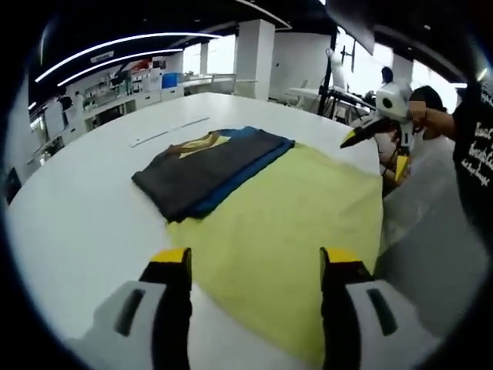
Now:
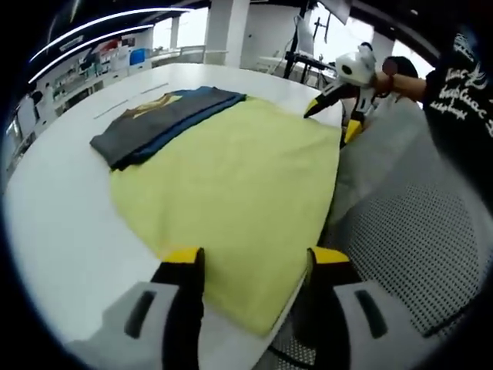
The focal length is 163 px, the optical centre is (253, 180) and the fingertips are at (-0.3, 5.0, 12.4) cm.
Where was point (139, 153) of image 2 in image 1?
[199, 207]
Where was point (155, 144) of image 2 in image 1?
[215, 197]
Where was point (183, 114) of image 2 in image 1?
[239, 163]
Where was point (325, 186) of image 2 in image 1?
[372, 243]
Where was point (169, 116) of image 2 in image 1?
[224, 164]
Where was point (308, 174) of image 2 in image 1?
[359, 232]
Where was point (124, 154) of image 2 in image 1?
[181, 206]
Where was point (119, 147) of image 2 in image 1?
[172, 195]
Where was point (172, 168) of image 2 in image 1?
[237, 228]
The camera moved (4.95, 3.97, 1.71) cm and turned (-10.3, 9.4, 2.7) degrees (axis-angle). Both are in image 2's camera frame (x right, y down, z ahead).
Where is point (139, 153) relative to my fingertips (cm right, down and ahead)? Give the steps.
Same point in image 1: (199, 207)
Lens distortion: too large to triangulate
Depth: about 17.6 cm
Right of the camera: about -15.4 cm
Down from the camera: about -3.7 cm
Offset = (right, down, depth) - fingertips = (-15.4, -3.7, 17.6) - (-0.3, 5.0, 12.4) = (-15.1, -8.7, 5.2) cm
Would the fingertips close on that exact spot? no
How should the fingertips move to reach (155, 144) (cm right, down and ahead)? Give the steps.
Same point in image 1: (215, 197)
Lens distortion: too large to triangulate
Depth: about 19.7 cm
Right of the camera: about -14.0 cm
Down from the camera: about -5.2 cm
Offset = (right, down, depth) - fingertips = (-14.0, -5.2, 19.7) - (-0.3, 5.0, 12.4) = (-13.7, -10.2, 7.3) cm
Would the fingertips close on that exact spot? no
